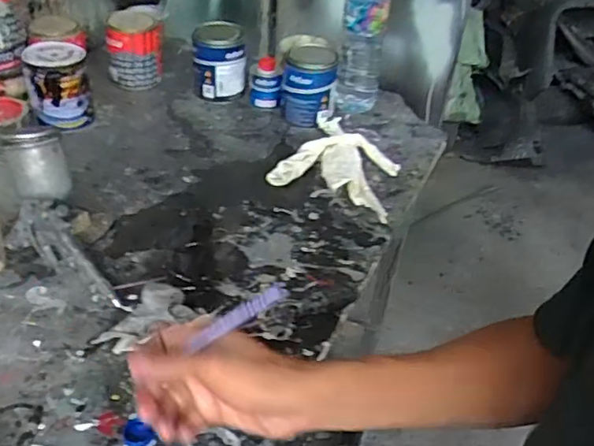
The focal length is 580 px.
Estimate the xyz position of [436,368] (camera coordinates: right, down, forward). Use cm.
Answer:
(10.3, 10.8, 43.1)

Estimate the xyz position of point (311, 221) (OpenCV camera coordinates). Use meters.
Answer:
(0.023, -0.002, 0.927)

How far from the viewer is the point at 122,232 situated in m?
0.884

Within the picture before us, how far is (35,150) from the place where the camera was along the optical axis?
780mm

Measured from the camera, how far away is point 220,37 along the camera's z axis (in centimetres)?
115.9

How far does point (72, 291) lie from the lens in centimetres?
77.5

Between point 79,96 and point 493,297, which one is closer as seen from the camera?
point 79,96

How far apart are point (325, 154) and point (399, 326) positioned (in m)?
1.131

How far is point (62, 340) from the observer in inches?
28.16

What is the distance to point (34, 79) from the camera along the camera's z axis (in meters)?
1.017

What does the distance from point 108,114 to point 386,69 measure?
48.75 inches

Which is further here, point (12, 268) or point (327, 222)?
point (327, 222)

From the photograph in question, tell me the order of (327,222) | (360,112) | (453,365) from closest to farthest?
(453,365) < (327,222) < (360,112)

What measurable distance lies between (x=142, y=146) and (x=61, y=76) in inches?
7.16

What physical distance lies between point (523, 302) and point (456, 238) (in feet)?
1.228

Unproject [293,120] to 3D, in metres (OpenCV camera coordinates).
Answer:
(-0.007, -0.207, 1.169)

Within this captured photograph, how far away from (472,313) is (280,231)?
1.428 meters

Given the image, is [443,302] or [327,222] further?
[443,302]

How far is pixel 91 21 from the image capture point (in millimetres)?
1409

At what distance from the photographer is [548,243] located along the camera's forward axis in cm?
237.5

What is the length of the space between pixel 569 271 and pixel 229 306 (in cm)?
191.0

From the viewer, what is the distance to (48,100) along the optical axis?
1.041m

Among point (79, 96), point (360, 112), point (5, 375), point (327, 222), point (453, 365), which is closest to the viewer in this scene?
point (453, 365)
